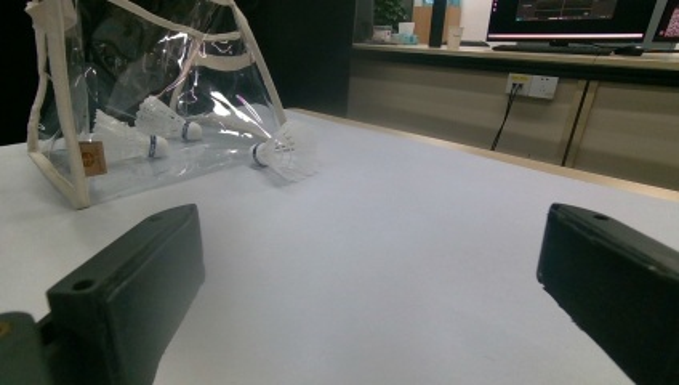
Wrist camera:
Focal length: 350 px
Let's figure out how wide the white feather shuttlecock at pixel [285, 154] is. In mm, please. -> 59 millimeters
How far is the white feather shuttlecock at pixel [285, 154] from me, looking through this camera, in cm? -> 37.6 centimeters
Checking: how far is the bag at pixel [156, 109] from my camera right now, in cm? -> 37.1 centimeters
